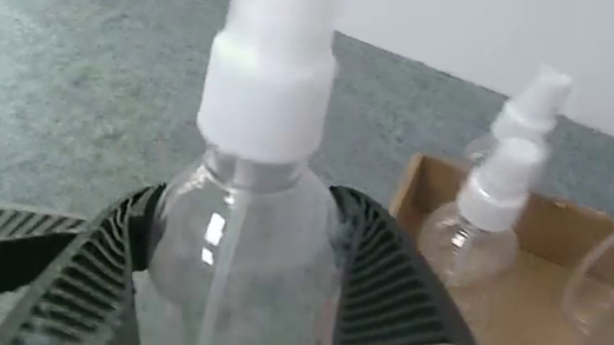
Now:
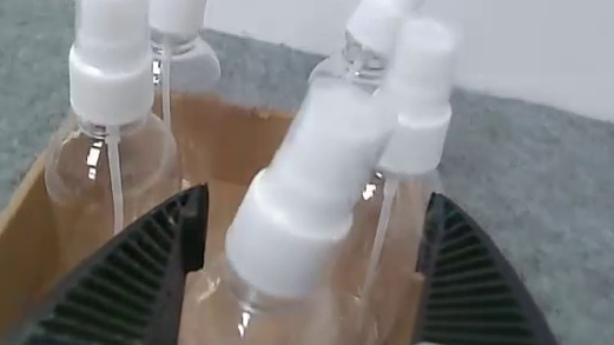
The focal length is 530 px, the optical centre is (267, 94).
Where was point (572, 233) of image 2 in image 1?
out of view
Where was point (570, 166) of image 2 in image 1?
out of view
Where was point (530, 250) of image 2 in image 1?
out of view
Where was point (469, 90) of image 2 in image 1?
out of view
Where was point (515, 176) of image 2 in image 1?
out of view
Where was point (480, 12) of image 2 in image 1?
out of view
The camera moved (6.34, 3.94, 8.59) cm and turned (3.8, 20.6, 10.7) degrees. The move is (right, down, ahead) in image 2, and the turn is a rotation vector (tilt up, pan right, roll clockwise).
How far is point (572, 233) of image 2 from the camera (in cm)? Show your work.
Match in image 1: out of view, so can't triangulate
Depth ~ 29.6 cm
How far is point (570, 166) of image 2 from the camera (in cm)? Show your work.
Match in image 1: out of view, so can't triangulate
Depth ~ 33.6 cm
